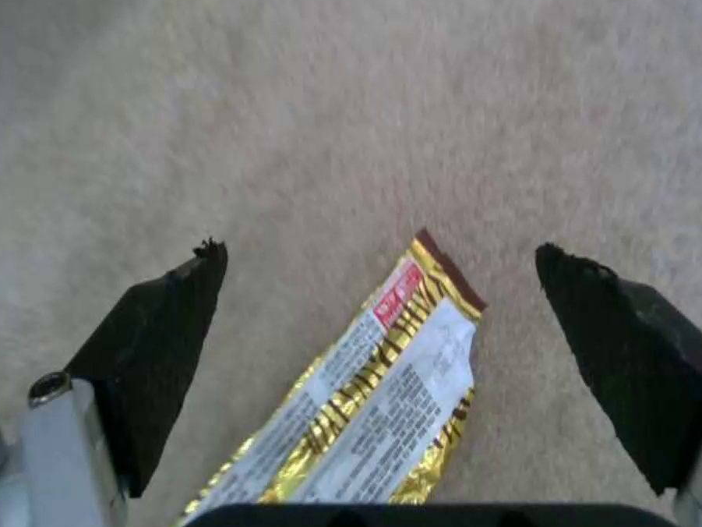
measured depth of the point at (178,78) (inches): 8.9
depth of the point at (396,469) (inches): 6.3
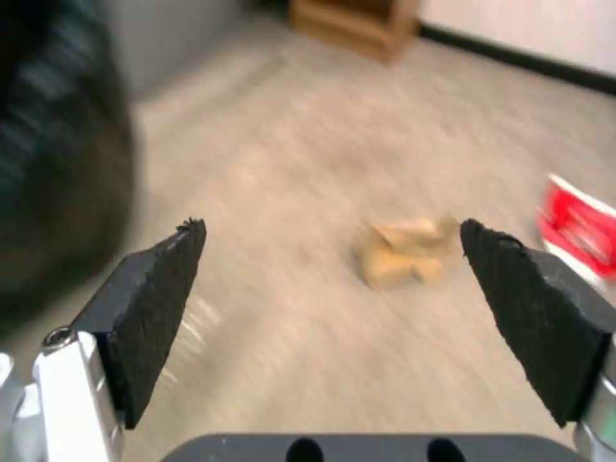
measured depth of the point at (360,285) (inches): 19.3
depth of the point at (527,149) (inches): 31.2
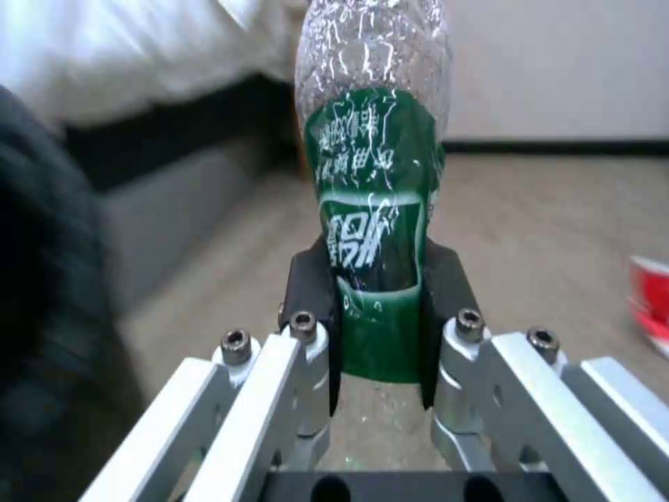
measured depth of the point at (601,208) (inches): 34.3
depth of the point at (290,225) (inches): 40.8
